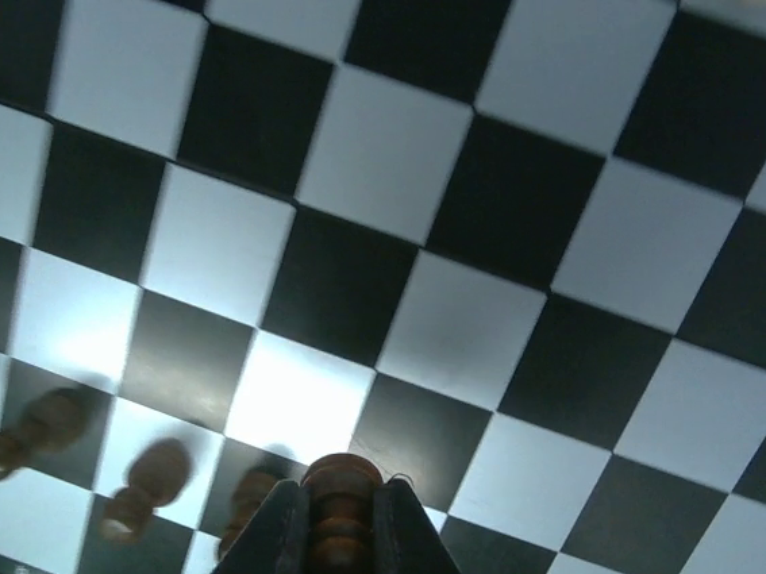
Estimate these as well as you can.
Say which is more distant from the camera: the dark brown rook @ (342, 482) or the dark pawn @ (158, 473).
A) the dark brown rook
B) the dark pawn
B
